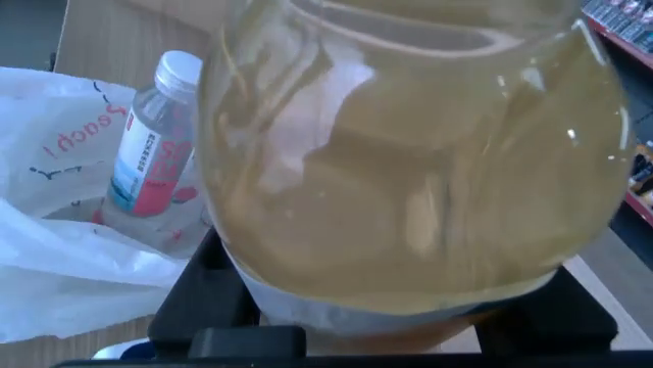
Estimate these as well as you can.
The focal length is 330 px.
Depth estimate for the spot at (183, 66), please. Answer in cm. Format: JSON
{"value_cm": 23.9}
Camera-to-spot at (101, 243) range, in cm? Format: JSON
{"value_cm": 20.8}
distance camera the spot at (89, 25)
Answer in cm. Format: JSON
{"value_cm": 52.5}
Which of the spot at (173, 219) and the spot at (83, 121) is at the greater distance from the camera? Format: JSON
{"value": "spot at (173, 219)"}
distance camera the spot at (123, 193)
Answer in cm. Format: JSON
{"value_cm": 29.6}
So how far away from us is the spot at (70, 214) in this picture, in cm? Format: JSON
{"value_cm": 31.9}
